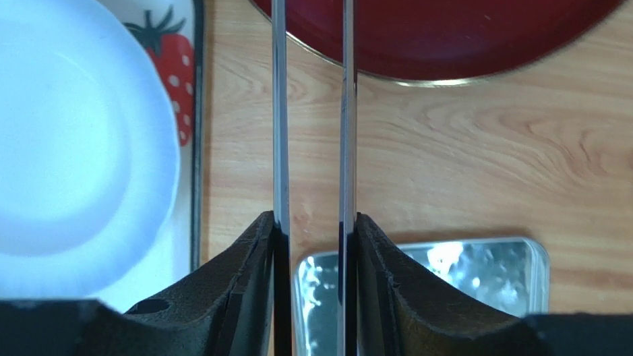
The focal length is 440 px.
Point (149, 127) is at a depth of 25.5 centimetres.
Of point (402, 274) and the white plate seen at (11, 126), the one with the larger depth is the white plate seen at (11, 126).
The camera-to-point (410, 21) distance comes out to 27.6 centimetres.
